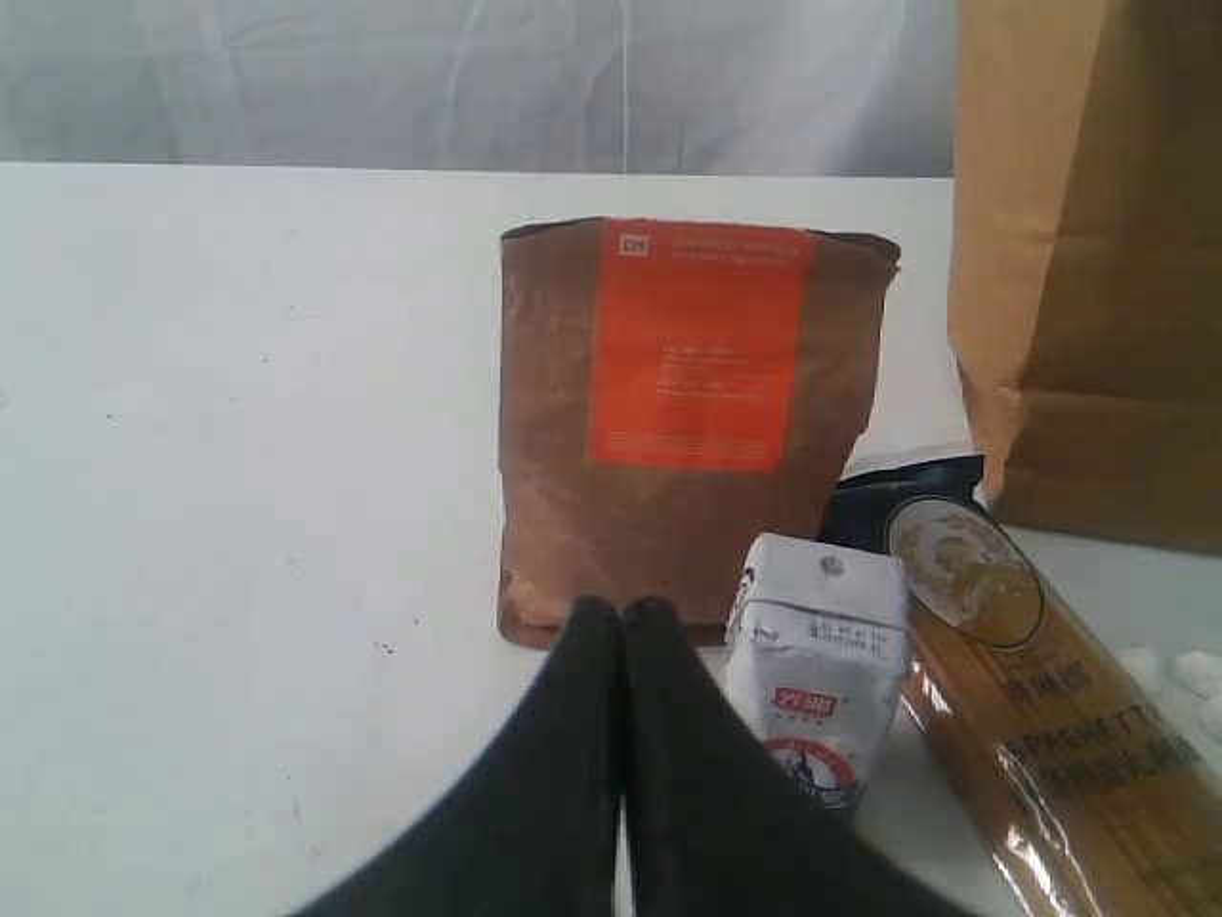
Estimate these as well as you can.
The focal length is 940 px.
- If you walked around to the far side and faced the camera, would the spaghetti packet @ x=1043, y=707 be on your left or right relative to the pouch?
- Left.
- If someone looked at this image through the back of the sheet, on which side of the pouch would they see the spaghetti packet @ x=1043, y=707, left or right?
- Left.
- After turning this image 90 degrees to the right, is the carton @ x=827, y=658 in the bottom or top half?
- Bottom.
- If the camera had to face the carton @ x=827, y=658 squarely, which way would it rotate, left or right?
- Right.
